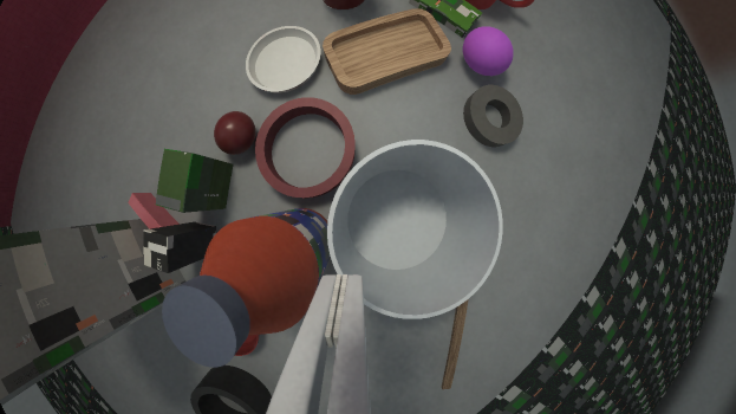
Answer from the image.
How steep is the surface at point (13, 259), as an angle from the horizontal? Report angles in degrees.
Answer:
90 deg
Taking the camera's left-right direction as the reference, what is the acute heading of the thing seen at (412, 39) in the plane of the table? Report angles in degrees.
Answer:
25 deg
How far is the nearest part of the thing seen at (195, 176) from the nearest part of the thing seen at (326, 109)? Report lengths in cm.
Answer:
3.5 centimetres
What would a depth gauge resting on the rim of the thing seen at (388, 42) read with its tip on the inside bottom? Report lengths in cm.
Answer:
1.1 centimetres
